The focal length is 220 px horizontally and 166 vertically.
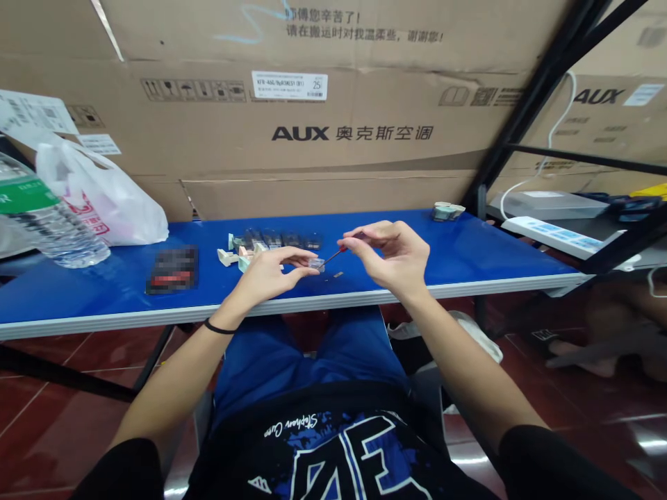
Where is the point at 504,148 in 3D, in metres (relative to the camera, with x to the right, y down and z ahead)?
(0.453, -0.357, 0.634)

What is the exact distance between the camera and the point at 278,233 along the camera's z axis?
0.504m

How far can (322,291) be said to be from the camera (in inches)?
16.43

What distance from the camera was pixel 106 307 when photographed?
1.588 ft

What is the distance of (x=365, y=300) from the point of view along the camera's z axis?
0.394 meters

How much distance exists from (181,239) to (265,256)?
38.4 cm

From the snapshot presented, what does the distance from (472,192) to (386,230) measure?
0.647 m

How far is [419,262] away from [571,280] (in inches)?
18.38

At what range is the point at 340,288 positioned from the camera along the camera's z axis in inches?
17.09

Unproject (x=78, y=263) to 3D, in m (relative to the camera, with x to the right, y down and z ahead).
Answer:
(-0.553, 0.039, 0.437)

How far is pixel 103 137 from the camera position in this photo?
44.3 centimetres

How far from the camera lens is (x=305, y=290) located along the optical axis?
1.332 feet

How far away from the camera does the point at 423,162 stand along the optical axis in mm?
654

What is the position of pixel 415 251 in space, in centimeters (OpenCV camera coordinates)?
(8.9, 0.2, 25.2)

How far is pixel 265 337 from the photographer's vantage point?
20.02 inches

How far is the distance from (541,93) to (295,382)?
0.976 metres
